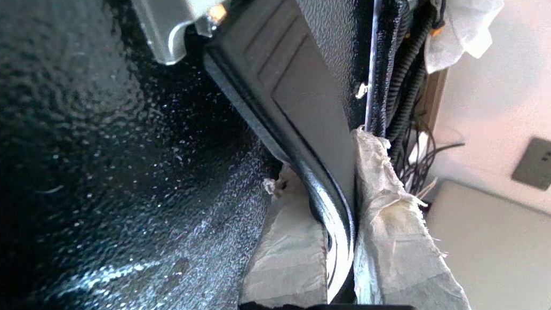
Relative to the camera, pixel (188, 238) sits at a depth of 4.3 inches.
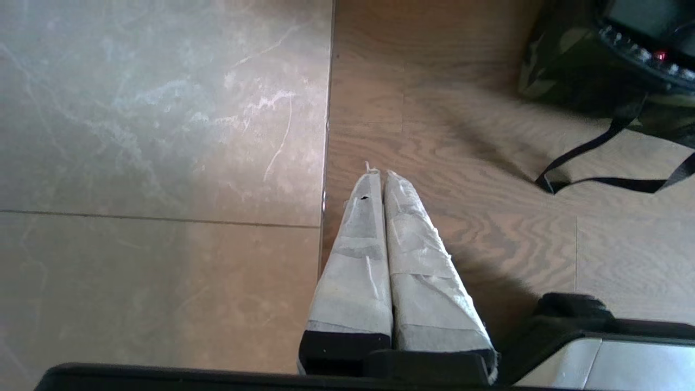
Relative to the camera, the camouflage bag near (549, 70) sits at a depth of 21.8 inches.
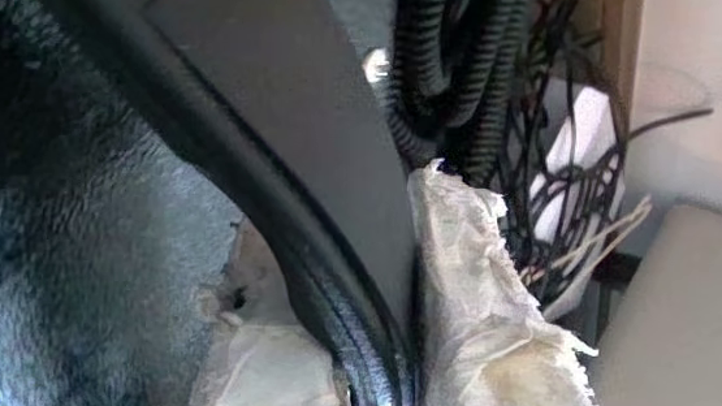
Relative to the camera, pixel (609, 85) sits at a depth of 32.4 inches.
